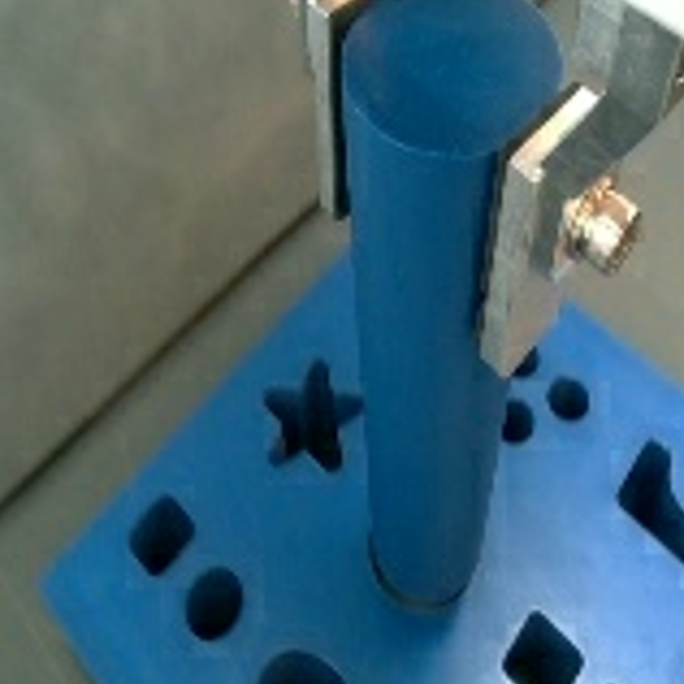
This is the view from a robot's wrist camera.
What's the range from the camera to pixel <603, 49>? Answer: About 10.9 cm from the camera.
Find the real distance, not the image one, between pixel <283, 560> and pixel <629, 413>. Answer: Roughly 15.3 cm in a straight line.
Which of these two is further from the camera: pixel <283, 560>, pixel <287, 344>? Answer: Pixel <287, 344> sits farther back.
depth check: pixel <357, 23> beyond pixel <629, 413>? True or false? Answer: False
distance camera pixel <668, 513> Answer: Somewhere near 27.0 cm.
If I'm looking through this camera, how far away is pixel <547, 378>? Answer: The depth is 29.5 cm.
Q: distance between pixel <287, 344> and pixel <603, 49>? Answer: 21.9 cm
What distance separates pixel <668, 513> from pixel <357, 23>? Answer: ~21.5 cm
